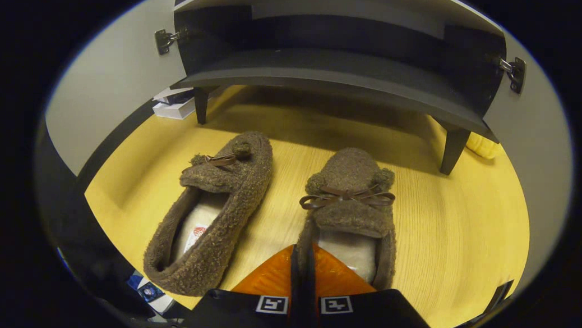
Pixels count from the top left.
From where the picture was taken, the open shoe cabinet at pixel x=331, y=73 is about 185 mm away.
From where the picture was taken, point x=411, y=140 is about 263 mm away.
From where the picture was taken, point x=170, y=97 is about 331 mm away.
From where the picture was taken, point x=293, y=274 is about 94 mm away.
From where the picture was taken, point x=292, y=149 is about 260 mm away.
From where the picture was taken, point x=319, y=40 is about 320 mm away.
